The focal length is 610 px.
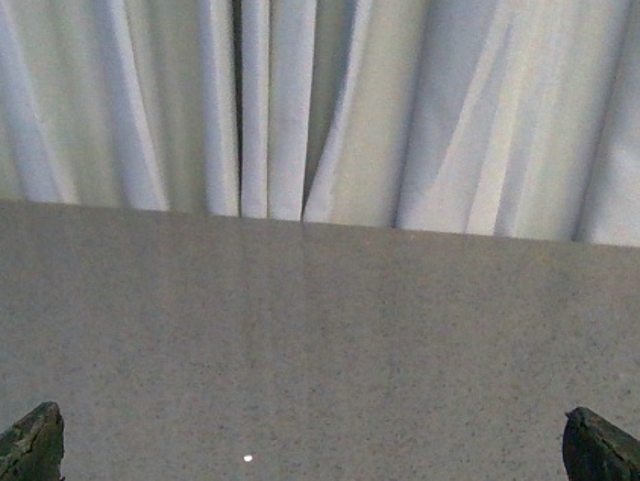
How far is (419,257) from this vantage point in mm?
623

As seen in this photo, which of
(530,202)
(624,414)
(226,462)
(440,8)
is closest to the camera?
(226,462)

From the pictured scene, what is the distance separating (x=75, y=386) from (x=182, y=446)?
0.360 ft

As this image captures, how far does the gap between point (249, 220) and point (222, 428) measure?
12.92 inches

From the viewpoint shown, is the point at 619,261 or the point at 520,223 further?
the point at 520,223

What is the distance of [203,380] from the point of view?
0.450 metres

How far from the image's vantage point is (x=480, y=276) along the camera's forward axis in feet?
1.938

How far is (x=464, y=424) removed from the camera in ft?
1.366

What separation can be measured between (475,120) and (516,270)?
148mm

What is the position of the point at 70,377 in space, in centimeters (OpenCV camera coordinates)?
(-19.3, 10.6, 44.7)

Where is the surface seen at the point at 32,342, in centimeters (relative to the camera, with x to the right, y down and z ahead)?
(-24.2, 8.5, 48.4)

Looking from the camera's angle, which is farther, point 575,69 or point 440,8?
point 575,69

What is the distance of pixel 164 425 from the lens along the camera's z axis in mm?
407

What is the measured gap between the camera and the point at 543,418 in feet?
1.393

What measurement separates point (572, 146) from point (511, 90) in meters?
0.104

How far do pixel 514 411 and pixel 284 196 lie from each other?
344mm

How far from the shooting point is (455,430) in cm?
41.2

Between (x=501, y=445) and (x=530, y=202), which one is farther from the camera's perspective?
(x=530, y=202)

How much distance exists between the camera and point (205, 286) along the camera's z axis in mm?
571

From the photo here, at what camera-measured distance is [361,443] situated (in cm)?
39.8

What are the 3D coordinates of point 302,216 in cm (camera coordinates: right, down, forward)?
(-2.1, -2.7, 69.0)

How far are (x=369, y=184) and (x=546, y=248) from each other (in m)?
0.194

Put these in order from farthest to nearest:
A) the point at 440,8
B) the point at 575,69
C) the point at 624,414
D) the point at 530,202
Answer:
the point at 530,202
the point at 575,69
the point at 440,8
the point at 624,414
